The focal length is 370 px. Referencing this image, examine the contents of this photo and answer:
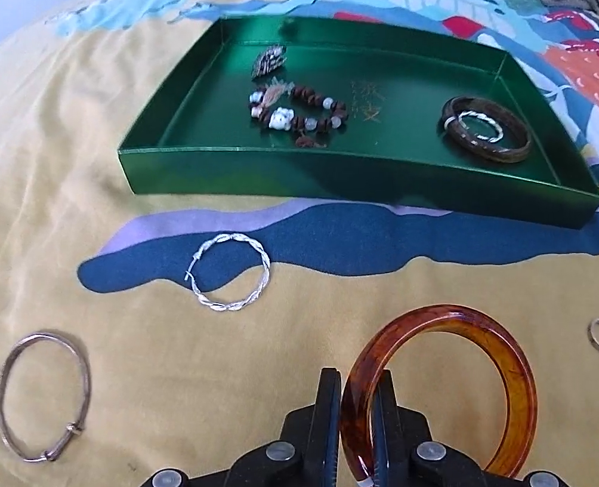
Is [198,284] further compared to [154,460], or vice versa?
[198,284]

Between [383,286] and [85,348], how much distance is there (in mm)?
153

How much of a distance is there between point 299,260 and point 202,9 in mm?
440

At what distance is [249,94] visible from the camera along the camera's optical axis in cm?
27.5

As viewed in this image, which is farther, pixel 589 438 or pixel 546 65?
pixel 546 65

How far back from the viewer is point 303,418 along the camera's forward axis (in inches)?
3.64

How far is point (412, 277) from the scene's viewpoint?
6.89 inches

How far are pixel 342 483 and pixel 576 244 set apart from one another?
20.1 cm

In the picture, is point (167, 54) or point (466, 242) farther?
point (167, 54)

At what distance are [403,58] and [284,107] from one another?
15.8 cm

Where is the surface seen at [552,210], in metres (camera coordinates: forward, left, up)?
(0.190, -0.156, 0.025)

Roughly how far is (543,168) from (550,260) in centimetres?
9.7

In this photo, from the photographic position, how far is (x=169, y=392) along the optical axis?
0.472ft

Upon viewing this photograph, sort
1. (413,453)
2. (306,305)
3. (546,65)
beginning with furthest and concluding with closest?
(546,65) → (306,305) → (413,453)

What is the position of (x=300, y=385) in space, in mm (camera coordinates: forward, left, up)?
(144, 1, -59)

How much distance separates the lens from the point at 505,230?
0.195 meters

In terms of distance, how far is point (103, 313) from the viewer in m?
0.168

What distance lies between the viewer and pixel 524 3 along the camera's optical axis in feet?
1.899

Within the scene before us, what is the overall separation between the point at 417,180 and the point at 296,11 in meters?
0.352

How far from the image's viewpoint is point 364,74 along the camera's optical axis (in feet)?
0.983

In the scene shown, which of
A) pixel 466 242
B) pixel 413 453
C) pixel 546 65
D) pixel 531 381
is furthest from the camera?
pixel 546 65

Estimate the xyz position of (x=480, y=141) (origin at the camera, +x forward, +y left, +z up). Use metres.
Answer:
(0.232, -0.125, 0.076)

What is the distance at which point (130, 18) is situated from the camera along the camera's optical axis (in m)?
0.443
